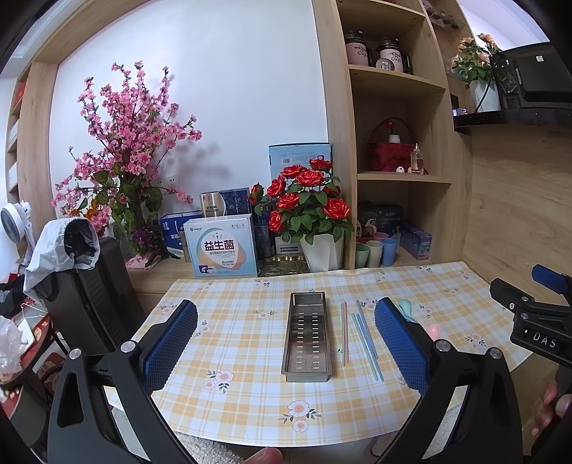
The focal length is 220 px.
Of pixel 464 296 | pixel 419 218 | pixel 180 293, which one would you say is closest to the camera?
pixel 464 296

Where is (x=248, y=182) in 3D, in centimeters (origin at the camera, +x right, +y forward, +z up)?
(-17.3, 102.9, 26.2)

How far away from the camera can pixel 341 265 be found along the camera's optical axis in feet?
2.665

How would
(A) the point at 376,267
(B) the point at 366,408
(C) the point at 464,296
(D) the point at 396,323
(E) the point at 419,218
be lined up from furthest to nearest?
(E) the point at 419,218
(A) the point at 376,267
(C) the point at 464,296
(B) the point at 366,408
(D) the point at 396,323

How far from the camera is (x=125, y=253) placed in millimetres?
1039

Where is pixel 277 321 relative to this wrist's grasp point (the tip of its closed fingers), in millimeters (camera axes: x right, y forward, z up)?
(-17, 427, -190)

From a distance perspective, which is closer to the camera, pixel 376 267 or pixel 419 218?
pixel 376 267

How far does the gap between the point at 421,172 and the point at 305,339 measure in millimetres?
727

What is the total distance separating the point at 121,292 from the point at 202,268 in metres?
0.370

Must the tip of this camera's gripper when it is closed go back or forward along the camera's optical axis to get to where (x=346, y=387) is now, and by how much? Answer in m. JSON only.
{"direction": "forward", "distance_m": 0.212}

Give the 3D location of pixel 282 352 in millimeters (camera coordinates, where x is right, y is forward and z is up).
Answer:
(-4, 453, -261)

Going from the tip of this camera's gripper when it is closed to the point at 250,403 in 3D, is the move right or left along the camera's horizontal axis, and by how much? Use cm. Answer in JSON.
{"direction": "left", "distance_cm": 6.3}

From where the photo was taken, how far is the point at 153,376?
0.203 ft

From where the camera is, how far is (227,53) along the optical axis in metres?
0.785

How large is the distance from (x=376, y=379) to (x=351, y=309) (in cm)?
24.7

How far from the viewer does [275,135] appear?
3.114 feet

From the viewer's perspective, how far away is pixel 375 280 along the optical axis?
703 mm

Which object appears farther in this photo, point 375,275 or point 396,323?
point 375,275

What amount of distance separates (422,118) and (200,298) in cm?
115.1

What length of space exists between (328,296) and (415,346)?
60.0 centimetres

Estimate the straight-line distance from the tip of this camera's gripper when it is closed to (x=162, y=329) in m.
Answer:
0.074

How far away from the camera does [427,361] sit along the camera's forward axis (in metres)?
0.060

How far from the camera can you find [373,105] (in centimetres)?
85.2

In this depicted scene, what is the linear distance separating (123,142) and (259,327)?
0.876m

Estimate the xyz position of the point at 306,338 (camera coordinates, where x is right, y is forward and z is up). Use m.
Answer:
(0.053, 0.481, -0.239)

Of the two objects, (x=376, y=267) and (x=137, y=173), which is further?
(x=376, y=267)

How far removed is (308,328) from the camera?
0.512 meters
